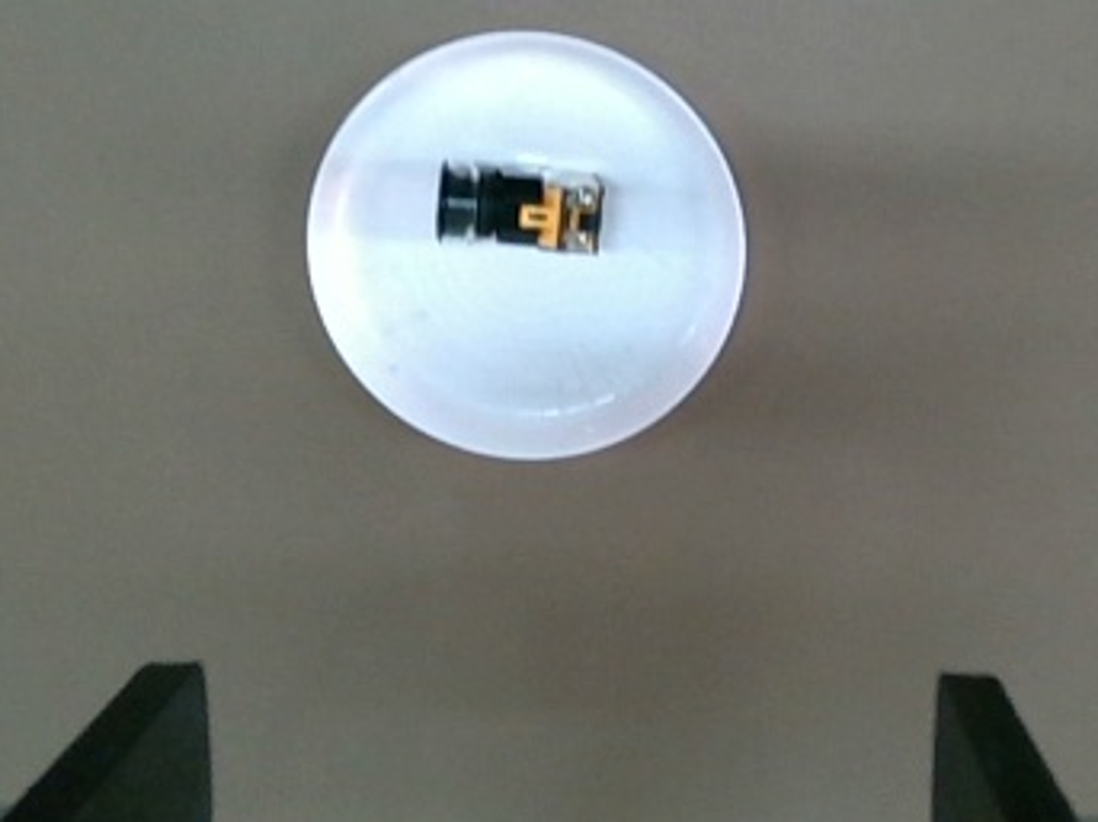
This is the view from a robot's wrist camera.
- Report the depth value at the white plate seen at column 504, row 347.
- 54.4 cm.
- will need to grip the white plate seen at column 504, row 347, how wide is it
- 18.4 cm.
